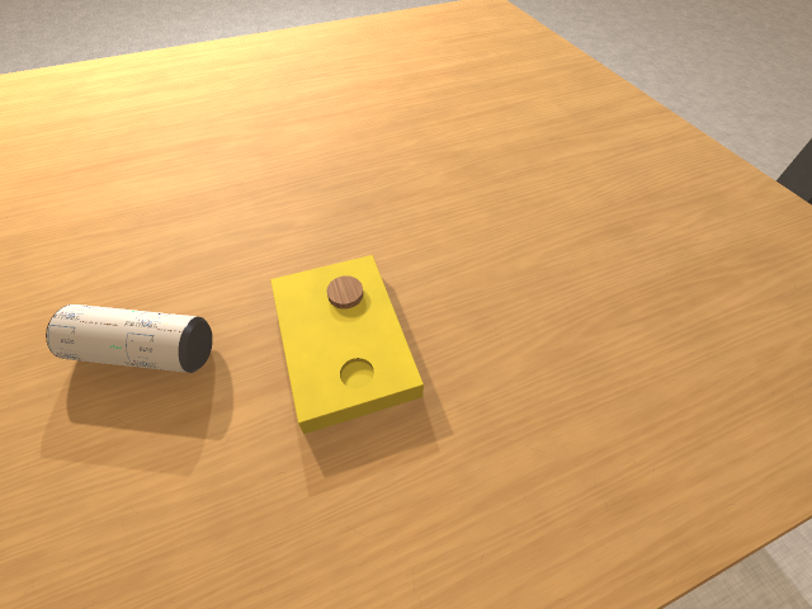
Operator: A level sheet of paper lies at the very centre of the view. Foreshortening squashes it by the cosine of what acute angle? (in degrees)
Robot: 37
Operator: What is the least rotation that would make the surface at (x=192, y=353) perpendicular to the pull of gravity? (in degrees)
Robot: 89
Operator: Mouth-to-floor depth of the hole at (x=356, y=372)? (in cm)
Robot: 0.7
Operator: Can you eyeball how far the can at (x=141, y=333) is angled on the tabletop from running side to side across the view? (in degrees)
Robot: 7
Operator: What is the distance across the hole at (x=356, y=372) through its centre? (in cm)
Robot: 3.1
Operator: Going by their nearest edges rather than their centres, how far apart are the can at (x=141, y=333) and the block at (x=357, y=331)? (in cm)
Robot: 6.5
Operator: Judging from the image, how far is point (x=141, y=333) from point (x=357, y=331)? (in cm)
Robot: 19.2
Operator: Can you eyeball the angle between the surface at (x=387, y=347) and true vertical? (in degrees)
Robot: 90
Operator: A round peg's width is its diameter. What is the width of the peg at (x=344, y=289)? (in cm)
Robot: 3.6
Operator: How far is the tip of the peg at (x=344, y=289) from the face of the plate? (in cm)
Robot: 0.9
